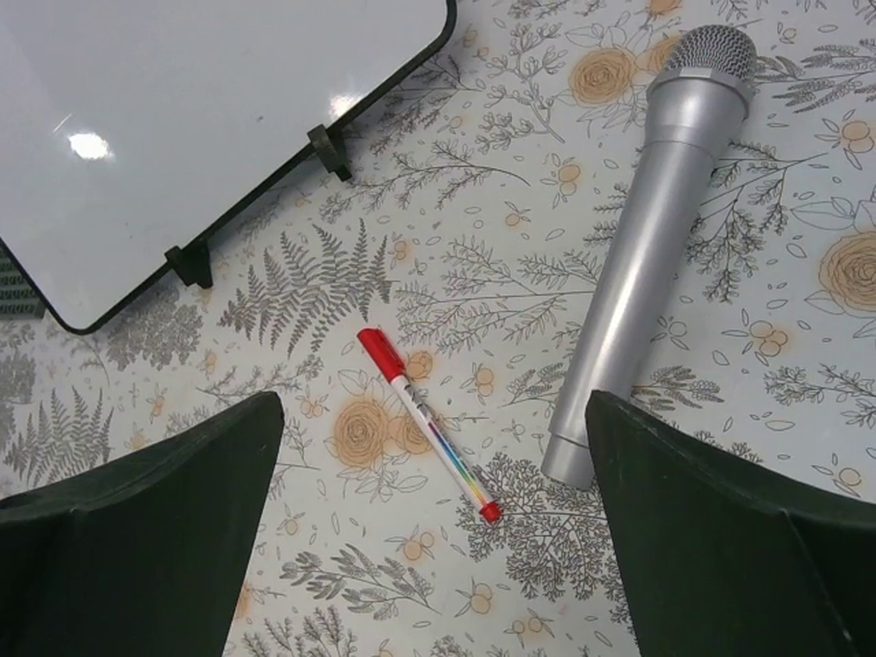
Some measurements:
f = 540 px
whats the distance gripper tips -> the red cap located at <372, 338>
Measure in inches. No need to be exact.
approx. 8 in

